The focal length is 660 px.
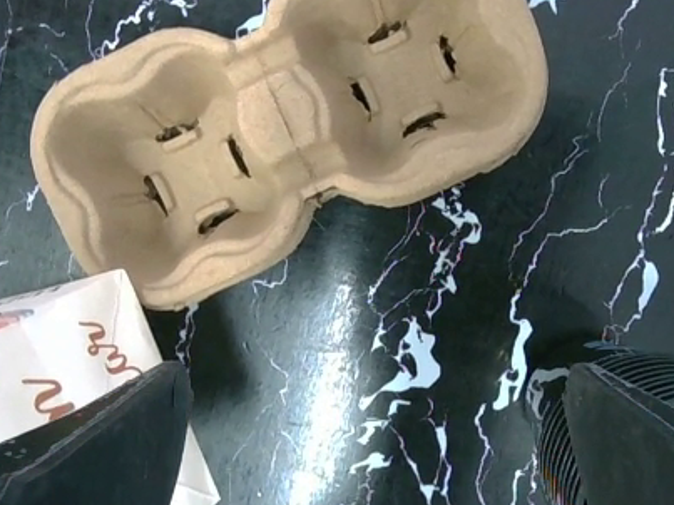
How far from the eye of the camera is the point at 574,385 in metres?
0.14

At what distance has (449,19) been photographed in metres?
0.30

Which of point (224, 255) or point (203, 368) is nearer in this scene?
point (224, 255)

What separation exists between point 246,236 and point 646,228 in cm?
21.0

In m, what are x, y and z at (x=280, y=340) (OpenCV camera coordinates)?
(-0.031, 0.048, 0.359)

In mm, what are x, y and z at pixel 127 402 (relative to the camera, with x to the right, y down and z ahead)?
(-37, 27, 118)

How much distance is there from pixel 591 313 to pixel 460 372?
7.7 centimetres

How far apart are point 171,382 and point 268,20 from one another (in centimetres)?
18.1

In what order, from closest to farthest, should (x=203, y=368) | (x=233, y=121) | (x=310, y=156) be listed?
(x=310, y=156) < (x=233, y=121) < (x=203, y=368)

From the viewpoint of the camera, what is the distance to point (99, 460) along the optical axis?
103 millimetres

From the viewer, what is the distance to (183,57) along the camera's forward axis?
0.926 ft

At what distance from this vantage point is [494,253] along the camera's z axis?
346 mm

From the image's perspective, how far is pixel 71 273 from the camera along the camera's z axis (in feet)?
1.20

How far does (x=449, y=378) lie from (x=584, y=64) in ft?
0.59

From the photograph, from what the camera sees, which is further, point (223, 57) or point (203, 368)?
point (203, 368)

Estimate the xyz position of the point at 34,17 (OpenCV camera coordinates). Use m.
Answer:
(-0.156, -0.121, 0.356)

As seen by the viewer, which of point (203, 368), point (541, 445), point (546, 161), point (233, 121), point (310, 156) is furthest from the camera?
point (203, 368)

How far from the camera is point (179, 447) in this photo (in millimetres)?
141

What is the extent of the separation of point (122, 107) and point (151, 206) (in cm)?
4.9

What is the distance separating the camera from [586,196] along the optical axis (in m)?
0.34

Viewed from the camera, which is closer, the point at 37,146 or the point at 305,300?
the point at 37,146

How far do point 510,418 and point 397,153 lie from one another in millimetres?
163

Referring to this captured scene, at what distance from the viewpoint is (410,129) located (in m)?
0.31
